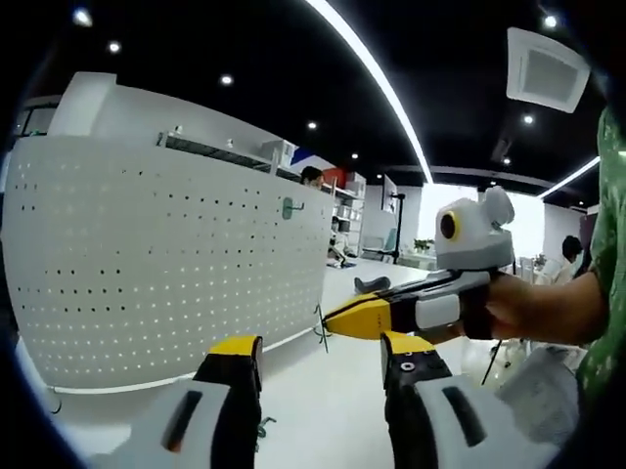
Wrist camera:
Question: Compare the depth of pixel (x=273, y=378) and pixel (x=380, y=222); which is closer to the camera?
A. pixel (x=380, y=222)
B. pixel (x=273, y=378)
Answer: B. pixel (x=273, y=378)

Question: Depth reading at pixel (x=334, y=282)?
A. 42 cm
B. 67 cm
C. 107 cm
Answer: C. 107 cm

Question: Estimate depth: pixel (x=264, y=306).
A. 25 cm
B. 16 cm
C. 39 cm
Answer: C. 39 cm

Question: Quick one: depth of pixel (x=446, y=343)?
A. 67 cm
B. 46 cm
Answer: B. 46 cm

